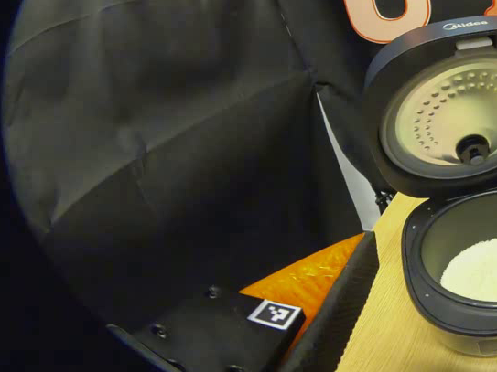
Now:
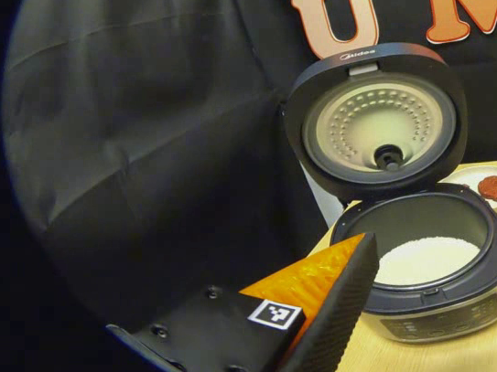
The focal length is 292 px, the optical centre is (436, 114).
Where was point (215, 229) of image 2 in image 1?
[242, 222]
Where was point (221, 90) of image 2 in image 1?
[252, 70]
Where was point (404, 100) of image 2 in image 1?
out of view
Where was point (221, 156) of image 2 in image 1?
[250, 143]
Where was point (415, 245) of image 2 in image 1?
[485, 247]
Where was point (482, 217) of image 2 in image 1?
out of view
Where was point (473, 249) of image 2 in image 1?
out of view
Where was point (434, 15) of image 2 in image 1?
out of view
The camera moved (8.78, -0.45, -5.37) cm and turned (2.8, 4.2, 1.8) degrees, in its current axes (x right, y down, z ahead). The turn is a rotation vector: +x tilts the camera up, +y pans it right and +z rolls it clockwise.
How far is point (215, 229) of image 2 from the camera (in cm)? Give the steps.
Same point in image 1: (242, 222)
Lens distortion: too large to triangulate
Estimated depth ≈ 60.2 cm
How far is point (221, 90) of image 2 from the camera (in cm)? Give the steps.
Same point in image 1: (252, 70)
Lens distortion: too large to triangulate
Estimated depth ≈ 73.3 cm
